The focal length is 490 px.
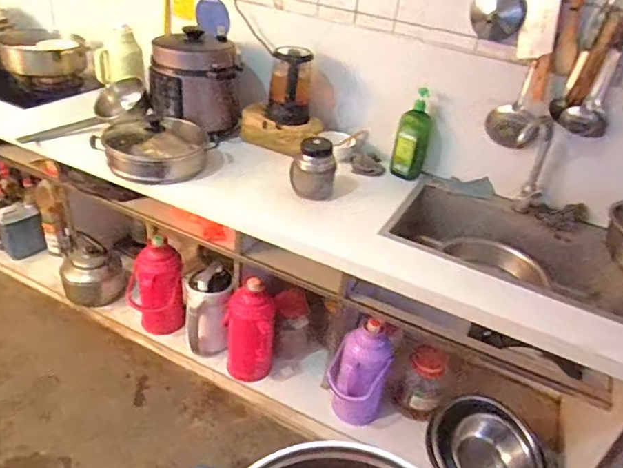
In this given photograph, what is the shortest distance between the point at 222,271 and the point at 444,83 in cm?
89.7

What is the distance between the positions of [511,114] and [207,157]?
815 millimetres

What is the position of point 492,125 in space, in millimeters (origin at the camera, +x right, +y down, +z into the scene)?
(493, -296, 1326)

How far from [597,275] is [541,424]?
1.499 ft

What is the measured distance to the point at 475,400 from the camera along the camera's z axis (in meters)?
1.464

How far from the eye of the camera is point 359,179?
1.465 m

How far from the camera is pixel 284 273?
1.515 m

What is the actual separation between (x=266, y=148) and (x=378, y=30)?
0.470m

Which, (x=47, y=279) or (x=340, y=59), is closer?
(x=340, y=59)

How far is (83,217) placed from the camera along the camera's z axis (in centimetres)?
177.5

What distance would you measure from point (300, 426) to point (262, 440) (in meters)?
0.124

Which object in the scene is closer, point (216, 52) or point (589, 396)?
point (589, 396)

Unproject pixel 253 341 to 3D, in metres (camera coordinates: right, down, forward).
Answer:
(-0.177, 0.332, 1.539)

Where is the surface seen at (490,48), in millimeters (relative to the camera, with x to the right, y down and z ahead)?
(458, -474, 1247)

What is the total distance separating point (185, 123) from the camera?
4.655 feet

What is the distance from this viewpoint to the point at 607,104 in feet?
4.018

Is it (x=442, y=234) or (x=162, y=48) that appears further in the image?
(x=442, y=234)

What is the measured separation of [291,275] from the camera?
1.505 m

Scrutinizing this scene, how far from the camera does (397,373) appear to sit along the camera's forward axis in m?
1.540

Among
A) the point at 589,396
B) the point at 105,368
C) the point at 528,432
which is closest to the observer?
the point at 589,396

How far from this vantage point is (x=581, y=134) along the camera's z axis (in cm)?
123.3

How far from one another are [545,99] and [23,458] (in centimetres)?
170.5

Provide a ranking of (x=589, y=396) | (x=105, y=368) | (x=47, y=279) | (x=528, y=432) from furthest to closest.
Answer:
(x=47, y=279) → (x=105, y=368) → (x=528, y=432) → (x=589, y=396)
